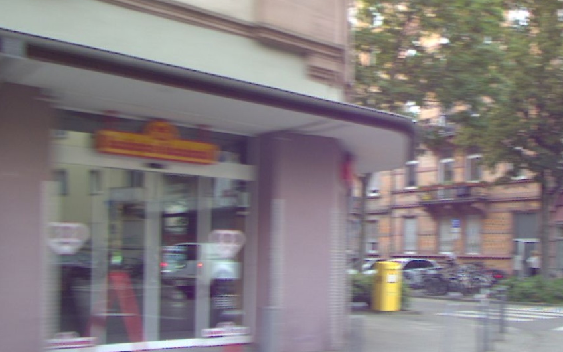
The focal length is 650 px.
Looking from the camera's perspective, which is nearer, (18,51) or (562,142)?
(18,51)

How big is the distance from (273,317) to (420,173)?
29.5m

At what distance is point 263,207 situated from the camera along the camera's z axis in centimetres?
902

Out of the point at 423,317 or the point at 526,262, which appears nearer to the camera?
the point at 423,317

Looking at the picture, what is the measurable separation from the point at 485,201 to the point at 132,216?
69.2ft

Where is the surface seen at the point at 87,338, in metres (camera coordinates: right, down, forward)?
(-2.31, 1.88, 7.97)

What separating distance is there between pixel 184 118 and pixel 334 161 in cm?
242

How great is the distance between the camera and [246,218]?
9.31 metres

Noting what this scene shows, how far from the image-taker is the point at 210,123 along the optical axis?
9.12m

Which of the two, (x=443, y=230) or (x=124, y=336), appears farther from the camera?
(x=443, y=230)

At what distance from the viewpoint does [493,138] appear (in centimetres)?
2485

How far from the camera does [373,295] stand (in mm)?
16396

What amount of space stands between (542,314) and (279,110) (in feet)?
34.5

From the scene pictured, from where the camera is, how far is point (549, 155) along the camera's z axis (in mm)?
24167

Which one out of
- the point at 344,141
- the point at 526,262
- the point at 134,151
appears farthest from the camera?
the point at 526,262

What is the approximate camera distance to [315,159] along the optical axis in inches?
367

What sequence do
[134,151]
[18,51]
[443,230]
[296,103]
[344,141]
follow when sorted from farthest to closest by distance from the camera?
[443,230]
[344,141]
[134,151]
[296,103]
[18,51]

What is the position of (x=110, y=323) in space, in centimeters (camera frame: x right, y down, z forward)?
(-274, 230, 1073)

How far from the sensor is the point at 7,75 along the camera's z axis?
711 cm

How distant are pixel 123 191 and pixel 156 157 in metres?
9.92

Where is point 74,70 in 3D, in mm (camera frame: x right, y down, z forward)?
(-2029, -983, 6861)

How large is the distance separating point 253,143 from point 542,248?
61.6 ft

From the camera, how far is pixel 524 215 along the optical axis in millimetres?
31261
